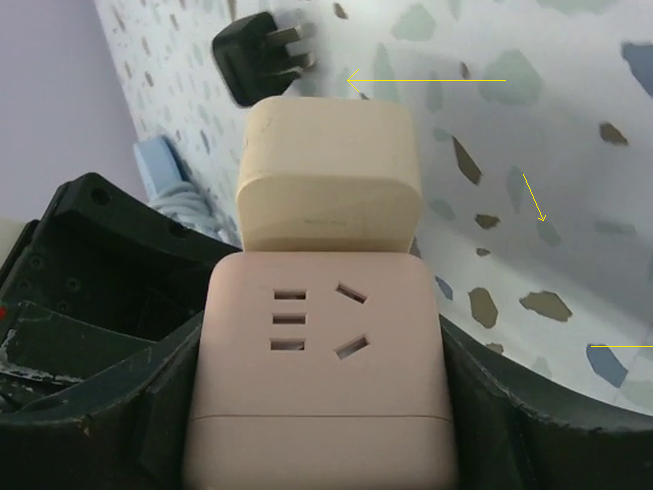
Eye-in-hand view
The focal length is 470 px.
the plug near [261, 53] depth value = 21.8 cm
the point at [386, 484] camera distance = 8.9 cm
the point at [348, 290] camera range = 11.4 cm
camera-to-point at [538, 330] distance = 17.0 cm
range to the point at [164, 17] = 35.6 cm
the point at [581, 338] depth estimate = 15.5 cm
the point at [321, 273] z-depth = 11.6 cm
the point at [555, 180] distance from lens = 14.1 cm
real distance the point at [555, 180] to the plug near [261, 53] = 14.2 cm
